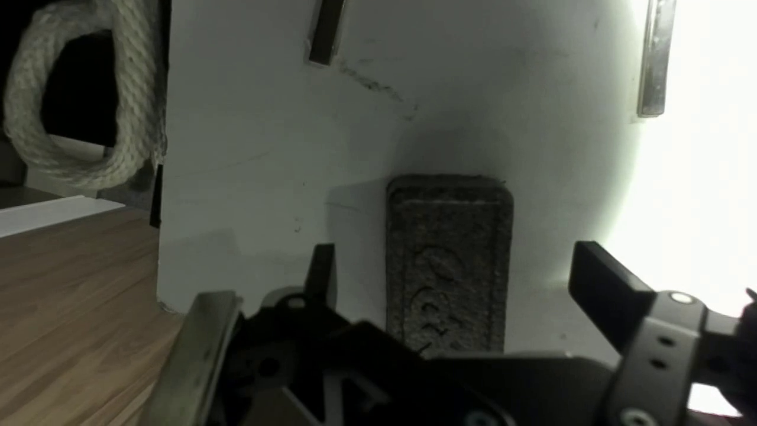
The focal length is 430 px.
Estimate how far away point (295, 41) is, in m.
0.19
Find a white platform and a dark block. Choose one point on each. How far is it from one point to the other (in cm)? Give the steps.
White platform: at (249, 189), depth ≈ 20.9 cm
Dark block: at (449, 266), depth ≈ 17.3 cm
Gap across the image ≈ 9.6 cm
Depth gap = 20.9 - 17.3 = 3.6 cm
Distance = sqrt(gap across the image^2 + depth gap^2) = sqrt(9.6^2 + 3.6^2) = 10.3 cm
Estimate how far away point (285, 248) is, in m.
0.21
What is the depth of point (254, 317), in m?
0.11
